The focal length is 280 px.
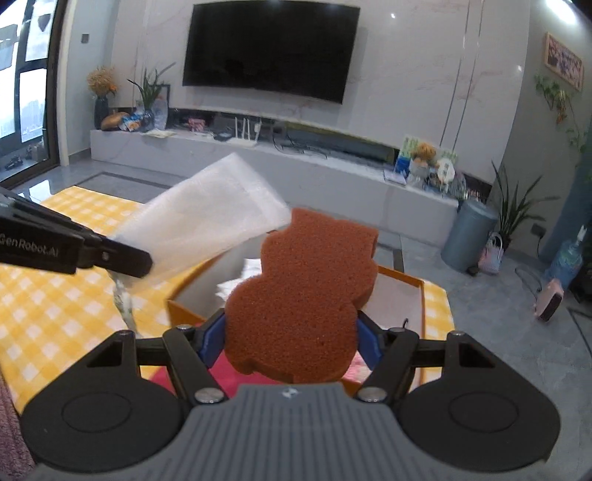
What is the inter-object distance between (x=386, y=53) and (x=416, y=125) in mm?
510

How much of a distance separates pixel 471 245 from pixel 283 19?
1782mm

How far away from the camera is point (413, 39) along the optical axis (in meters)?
1.232

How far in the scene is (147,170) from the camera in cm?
195.1

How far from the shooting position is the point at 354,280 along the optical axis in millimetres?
135

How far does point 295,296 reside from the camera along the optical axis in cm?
12.9

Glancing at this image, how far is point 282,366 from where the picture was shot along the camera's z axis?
4.27 inches

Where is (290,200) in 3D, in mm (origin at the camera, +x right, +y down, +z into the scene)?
(-21, -317, 1778)

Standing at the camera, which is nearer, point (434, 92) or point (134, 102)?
point (434, 92)

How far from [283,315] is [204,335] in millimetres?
38

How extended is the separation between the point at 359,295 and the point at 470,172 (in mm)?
1929

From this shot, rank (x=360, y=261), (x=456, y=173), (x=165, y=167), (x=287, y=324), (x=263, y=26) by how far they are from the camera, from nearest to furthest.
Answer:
(x=287, y=324) → (x=360, y=261) → (x=263, y=26) → (x=456, y=173) → (x=165, y=167)

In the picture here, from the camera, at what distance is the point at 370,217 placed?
1.680 m

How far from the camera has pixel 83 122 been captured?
190.9 cm

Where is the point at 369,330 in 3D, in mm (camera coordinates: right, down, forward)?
(31, 34, 109)

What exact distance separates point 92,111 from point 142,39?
0.884m

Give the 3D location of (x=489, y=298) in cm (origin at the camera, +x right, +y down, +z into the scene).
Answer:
(109.2, 27.3, 124.3)

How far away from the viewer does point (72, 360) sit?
273mm

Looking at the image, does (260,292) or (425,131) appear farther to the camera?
(425,131)

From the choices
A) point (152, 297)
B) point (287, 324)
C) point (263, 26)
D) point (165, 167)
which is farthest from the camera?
point (165, 167)

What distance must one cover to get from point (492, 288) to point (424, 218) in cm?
61.3

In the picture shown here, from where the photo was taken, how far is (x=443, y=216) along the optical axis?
1531 mm

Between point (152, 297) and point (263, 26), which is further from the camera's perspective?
point (263, 26)
